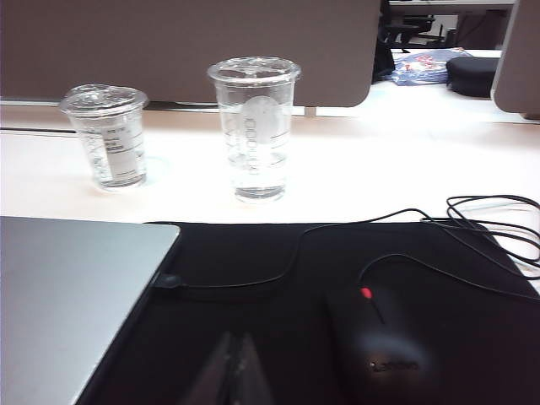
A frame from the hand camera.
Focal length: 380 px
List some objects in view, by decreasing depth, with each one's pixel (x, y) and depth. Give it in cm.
clear plastic bag: [429, 67]; 91.5 cm
clear plastic cup: [107, 119]; 42.4 cm
black cable: [456, 220]; 40.6 cm
clear plastic cup: [255, 94]; 37.3 cm
silver laptop: [69, 288]; 29.6 cm
black mouse pad: [486, 342]; 27.2 cm
black computer mouse: [382, 358]; 23.0 cm

